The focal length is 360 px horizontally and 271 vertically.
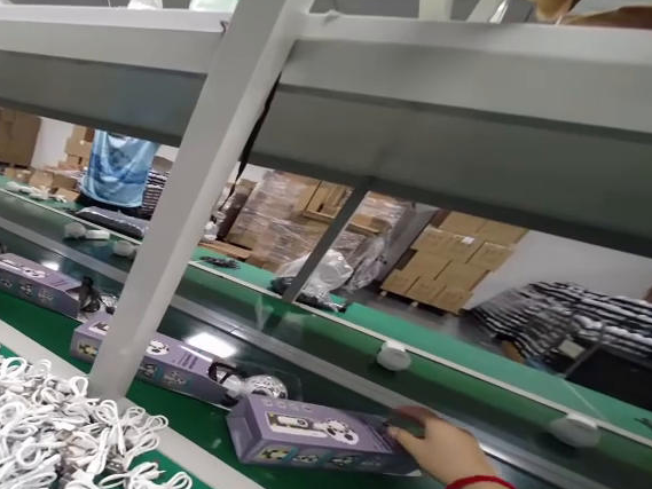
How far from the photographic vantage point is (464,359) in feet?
3.99

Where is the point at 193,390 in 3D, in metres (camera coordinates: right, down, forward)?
(-0.158, 0.250, 0.419)

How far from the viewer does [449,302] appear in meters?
5.86

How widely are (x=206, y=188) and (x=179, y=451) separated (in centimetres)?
35.4

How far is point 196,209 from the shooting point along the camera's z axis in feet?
0.99

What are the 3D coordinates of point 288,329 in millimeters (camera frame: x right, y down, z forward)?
(-103, 353, 1152)

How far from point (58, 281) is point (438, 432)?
597 mm

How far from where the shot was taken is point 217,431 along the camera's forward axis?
1.437 feet

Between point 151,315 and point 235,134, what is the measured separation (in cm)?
22.0

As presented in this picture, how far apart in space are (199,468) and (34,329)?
0.45 metres

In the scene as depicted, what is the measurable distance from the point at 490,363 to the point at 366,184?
797mm

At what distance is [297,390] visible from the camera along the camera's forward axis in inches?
19.29

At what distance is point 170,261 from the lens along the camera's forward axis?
0.998ft

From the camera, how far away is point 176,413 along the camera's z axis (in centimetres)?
42.7

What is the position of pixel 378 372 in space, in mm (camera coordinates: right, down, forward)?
(122, 392, 891)

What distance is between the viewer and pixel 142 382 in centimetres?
41.2

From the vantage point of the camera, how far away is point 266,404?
397 mm

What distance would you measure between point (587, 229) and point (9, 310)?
114.4 centimetres
